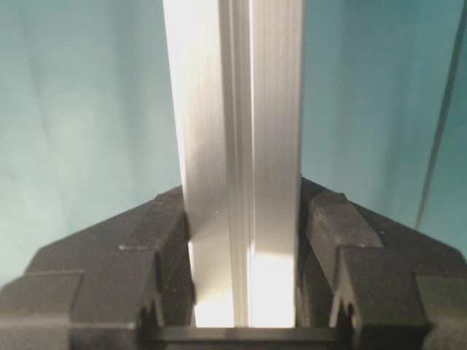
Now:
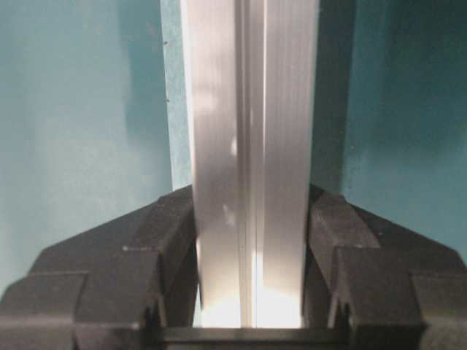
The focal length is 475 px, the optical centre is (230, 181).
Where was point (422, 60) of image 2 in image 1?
out of view
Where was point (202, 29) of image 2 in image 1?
out of view
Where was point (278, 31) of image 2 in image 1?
out of view
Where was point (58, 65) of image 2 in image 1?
out of view
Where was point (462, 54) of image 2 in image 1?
out of view
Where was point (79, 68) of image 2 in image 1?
out of view
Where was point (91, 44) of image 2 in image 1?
out of view
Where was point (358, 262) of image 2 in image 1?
on the gripper
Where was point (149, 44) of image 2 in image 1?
out of view
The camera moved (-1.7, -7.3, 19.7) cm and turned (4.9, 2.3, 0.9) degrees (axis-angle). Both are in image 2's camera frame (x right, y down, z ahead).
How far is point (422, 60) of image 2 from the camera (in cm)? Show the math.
Match in image 1: out of view, so can't triangulate
Estimated depth ≈ 16.2 cm
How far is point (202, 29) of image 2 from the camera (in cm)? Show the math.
Match in image 1: out of view, so can't triangulate
Estimated depth ≈ 10.2 cm
